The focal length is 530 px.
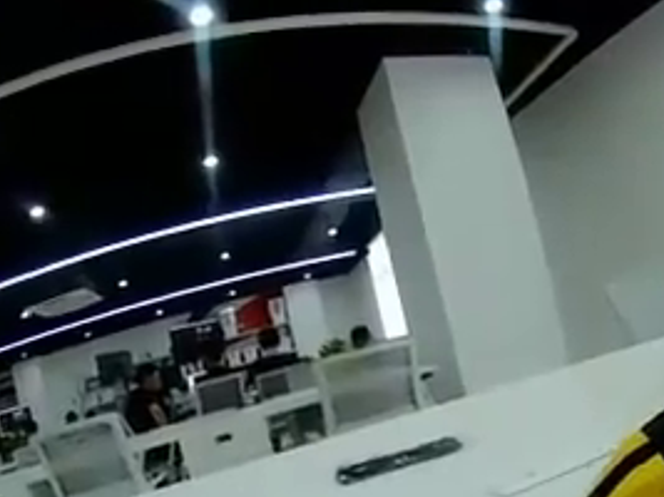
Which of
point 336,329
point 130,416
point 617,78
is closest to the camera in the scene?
point 617,78

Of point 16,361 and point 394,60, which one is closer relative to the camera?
point 394,60

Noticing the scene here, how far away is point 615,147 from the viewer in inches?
116.19

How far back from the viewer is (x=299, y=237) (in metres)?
5.627

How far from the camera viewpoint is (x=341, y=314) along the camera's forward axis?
5.167 metres

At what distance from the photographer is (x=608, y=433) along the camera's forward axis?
1.499 feet

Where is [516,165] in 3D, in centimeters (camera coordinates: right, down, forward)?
(103.1, -51.4, 291.0)

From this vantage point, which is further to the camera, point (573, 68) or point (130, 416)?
point (130, 416)

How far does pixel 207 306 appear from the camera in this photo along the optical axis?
17.623 feet

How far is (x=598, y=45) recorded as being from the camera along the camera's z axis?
2946 mm

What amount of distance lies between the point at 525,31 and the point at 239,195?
291.1 cm

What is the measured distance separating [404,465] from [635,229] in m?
2.903

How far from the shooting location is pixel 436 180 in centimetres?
281.3

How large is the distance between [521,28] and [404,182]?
126.5 centimetres

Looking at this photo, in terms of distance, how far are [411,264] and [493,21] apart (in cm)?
157.9

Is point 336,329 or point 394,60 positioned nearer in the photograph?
point 394,60

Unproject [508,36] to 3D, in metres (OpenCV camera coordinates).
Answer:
(1.084, -1.500, 3.248)

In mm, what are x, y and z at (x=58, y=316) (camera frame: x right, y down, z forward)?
(-3286, 588, 5649)

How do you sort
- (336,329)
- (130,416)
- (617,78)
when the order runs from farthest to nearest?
(336,329), (130,416), (617,78)

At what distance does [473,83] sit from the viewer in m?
3.013

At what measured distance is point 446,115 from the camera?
9.607 ft

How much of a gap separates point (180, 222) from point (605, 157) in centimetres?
367.6

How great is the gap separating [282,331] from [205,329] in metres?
0.755
